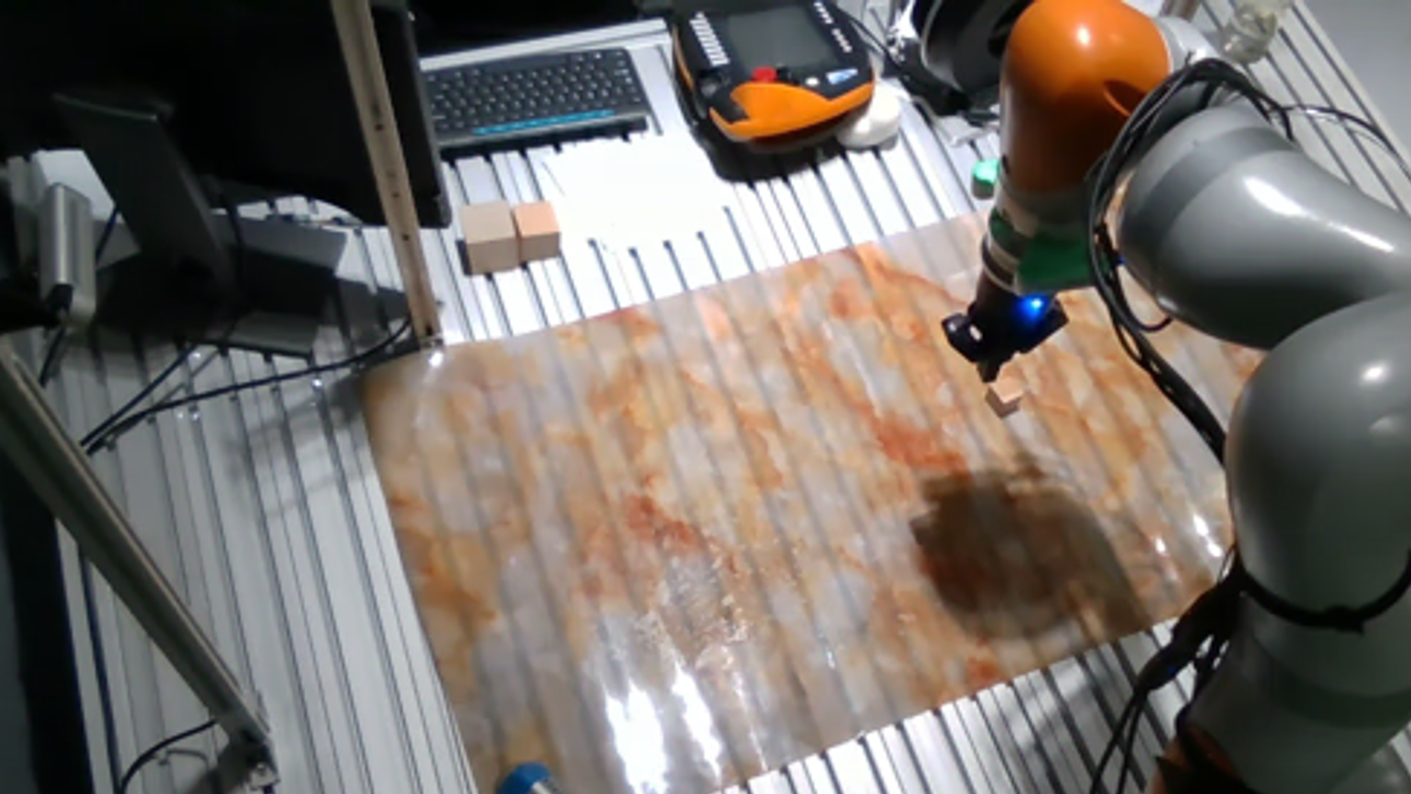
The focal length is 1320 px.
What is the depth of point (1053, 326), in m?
1.28
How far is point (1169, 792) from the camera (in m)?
0.96
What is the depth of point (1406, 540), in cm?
76.1
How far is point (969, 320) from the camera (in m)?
1.25
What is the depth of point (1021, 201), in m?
1.09
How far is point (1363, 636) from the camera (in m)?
0.81
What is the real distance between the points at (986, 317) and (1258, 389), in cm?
51.2
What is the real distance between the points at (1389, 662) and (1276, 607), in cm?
7.6
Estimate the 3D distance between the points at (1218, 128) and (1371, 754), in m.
0.43
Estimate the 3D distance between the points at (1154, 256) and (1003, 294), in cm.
31.8
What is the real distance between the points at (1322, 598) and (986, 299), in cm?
52.1
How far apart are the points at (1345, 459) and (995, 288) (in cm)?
53.4
